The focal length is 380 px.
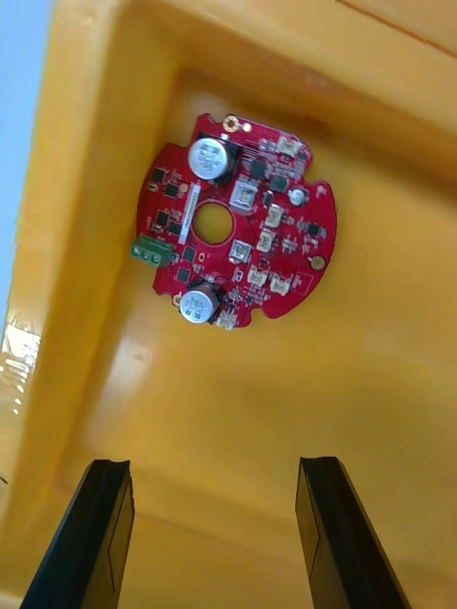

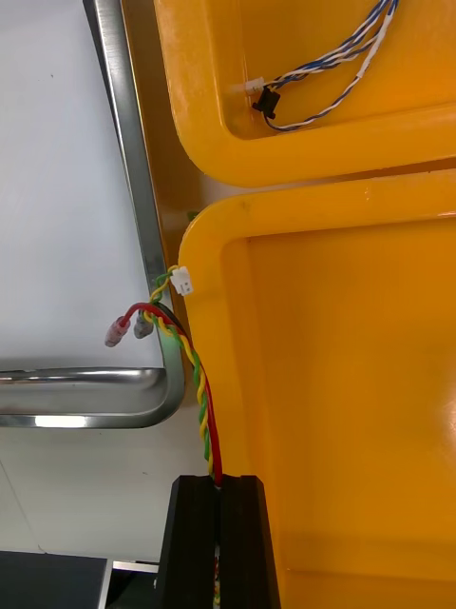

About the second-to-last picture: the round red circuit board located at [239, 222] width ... 4 inches
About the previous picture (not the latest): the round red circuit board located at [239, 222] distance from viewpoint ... 7 inches
